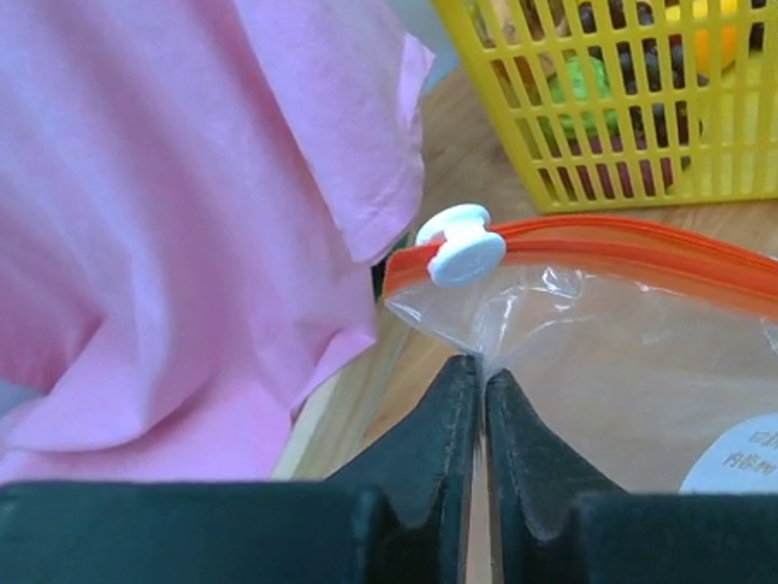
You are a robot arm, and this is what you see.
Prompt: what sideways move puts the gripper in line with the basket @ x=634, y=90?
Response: 0.091 m right

